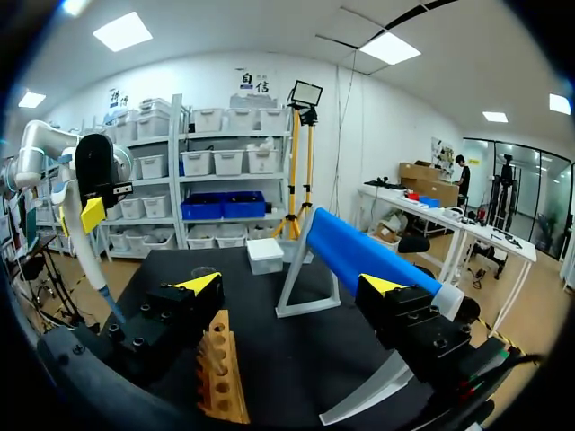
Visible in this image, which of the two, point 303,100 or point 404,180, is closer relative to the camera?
point 303,100

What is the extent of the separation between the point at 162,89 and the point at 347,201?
3.099 metres

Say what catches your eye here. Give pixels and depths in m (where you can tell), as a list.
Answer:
- held pipette (88, 255)
- blue bar stand (368, 255): 0.196 m
- white box (268, 253): 0.582 m
- rack (220, 367)

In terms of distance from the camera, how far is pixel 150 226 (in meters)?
1.830

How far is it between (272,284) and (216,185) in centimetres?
197.8

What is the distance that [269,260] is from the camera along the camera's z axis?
570mm

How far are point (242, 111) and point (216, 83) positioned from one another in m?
0.825

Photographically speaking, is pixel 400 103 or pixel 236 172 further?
pixel 400 103

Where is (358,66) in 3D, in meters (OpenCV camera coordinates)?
(1.026, -2.173, 2.140)

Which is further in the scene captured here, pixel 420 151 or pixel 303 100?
pixel 420 151

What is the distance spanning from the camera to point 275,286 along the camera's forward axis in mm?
516

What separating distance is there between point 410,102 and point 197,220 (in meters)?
3.995

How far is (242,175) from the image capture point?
1.712m

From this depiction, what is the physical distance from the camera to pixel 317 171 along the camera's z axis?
250.9 centimetres

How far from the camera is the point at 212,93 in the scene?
6.156 feet

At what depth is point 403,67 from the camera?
1802mm

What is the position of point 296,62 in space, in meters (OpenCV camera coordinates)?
(0.064, -2.030, 2.033)

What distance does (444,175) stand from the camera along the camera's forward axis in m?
3.357
